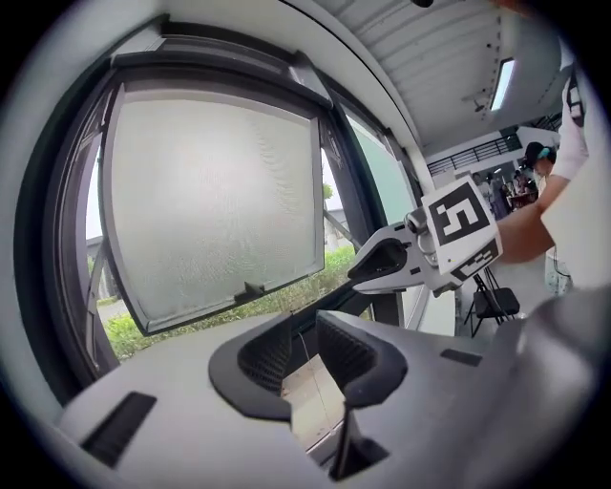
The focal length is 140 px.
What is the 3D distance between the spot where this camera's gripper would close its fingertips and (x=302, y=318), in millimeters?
199

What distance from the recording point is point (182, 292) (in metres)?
0.384

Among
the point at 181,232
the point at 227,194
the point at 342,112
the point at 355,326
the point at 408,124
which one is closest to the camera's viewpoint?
the point at 355,326

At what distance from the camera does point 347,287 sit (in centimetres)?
38.5

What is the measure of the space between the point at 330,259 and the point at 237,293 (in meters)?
0.466

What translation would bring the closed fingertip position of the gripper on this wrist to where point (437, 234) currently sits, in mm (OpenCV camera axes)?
(126, -62, 5)

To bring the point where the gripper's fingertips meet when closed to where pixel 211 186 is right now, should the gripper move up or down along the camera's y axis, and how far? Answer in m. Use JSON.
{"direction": "up", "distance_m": 0.236}

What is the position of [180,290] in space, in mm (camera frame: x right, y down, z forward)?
(-407, 158, 380)

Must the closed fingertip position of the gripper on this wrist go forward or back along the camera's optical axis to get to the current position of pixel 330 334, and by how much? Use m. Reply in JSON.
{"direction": "back", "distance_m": 0.024}

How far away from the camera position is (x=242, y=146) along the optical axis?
17.37 inches

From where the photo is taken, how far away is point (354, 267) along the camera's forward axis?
0.215m

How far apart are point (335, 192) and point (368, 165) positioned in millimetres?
188

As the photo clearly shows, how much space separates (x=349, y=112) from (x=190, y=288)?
167.9 cm

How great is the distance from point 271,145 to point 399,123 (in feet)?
7.360

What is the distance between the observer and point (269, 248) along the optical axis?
1.903 ft

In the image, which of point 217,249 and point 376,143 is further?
point 376,143

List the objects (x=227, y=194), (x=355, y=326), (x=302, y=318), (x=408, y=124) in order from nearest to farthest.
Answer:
(x=355, y=326)
(x=302, y=318)
(x=227, y=194)
(x=408, y=124)

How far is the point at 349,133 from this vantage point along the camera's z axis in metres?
0.529

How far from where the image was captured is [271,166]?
0.529 metres

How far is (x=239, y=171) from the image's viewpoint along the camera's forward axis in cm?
45.4

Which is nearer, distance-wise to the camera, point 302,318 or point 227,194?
point 302,318

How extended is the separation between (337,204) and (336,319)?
62.2 centimetres

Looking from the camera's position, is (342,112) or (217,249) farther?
(342,112)

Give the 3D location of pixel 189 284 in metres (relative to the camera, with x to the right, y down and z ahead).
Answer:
(-0.381, 0.137, 0.398)

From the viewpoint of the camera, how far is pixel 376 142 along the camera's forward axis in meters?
1.171

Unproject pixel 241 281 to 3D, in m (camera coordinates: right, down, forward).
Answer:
(-0.239, 0.145, 0.512)

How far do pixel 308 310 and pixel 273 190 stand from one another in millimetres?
462
